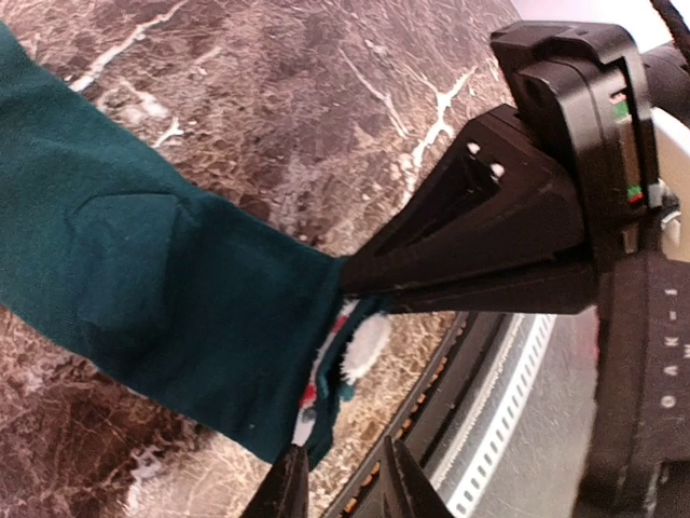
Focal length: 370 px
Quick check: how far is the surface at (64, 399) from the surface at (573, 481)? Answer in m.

0.529

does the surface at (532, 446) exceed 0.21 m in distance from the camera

Yes.

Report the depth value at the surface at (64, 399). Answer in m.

0.102

